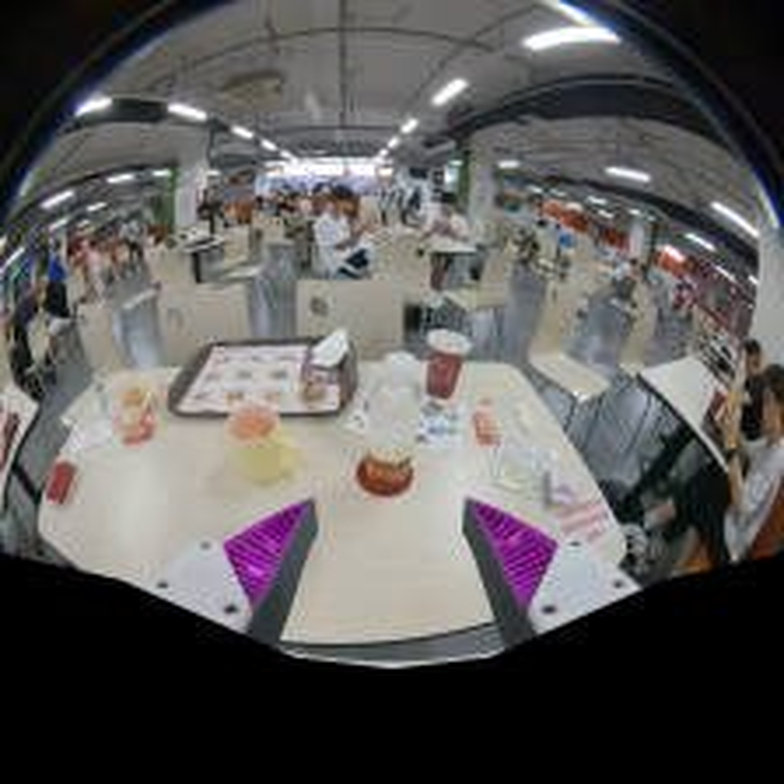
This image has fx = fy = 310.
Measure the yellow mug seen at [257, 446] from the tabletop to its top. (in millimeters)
87 mm
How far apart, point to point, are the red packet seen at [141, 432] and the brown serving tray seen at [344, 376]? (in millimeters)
469 mm
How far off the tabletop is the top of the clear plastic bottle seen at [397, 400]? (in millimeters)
209 mm
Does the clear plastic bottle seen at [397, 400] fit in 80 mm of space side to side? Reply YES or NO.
YES
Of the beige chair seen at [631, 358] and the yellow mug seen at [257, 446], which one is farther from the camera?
the beige chair
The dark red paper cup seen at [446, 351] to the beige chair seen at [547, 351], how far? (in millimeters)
1264 mm
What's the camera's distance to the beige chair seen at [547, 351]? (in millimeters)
1566 mm
